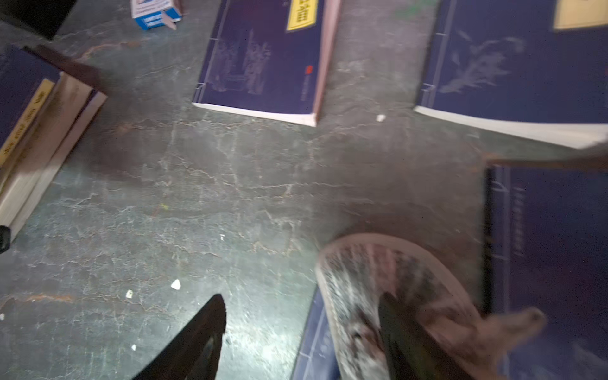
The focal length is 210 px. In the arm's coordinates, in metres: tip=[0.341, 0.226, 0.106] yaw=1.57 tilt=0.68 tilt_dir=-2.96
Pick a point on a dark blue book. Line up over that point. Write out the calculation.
Dark blue book: pixel (547, 205)
Spot straight below the gripper: (315, 276)
Offset right in the image ≈ 0.175 m
Offset up in the image ≈ 0.052 m
Image right, in the arm's axes = (cos(yaw), sin(yaw)) = (cos(1.57), sin(1.57)) = (0.001, 1.000)
Image up, in the arm's axes = (-sin(yaw), cos(yaw)) = (-1.000, 0.001)
Move = offset right · image right + offset up · image up = 0.175 · (0.001, 1.000) + 0.052 · (-1.000, 0.001) = (-0.052, 0.175) m
Goal = tip + move = (0.341, 0.226) + (-0.052, 0.175) = (0.289, 0.401) m
Distance to move = √((-0.052)² + 0.175²) = 0.183 m
Lined up to begin with (within 0.02 m)? 0.183 ≥ 0.02, so no
